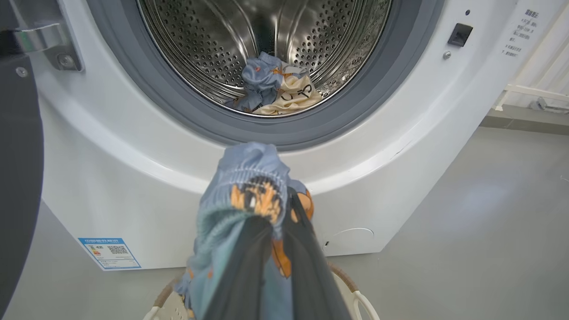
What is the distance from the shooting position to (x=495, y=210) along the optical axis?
684 mm

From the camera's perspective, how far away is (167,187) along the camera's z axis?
27.6cm

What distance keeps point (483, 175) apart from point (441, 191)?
10.55 inches

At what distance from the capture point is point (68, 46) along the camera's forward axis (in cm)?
17.6

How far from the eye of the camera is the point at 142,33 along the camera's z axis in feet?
0.66

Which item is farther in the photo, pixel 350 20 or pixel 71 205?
pixel 350 20

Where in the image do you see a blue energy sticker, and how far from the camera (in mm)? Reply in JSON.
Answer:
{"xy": [109, 252], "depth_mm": 345}

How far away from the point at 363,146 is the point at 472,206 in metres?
0.64

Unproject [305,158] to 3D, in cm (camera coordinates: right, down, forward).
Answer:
(2.9, -0.2, 30.9)

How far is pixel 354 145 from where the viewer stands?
307 mm

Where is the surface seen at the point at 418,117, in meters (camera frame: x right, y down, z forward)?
(0.176, -0.055, 0.286)

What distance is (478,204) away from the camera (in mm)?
697

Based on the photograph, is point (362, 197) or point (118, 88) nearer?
point (118, 88)

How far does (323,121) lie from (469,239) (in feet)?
1.99

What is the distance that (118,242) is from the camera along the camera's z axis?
33.2cm

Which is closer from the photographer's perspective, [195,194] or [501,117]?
[195,194]

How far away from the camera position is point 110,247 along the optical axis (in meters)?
0.34

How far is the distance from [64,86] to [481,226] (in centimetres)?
93.1
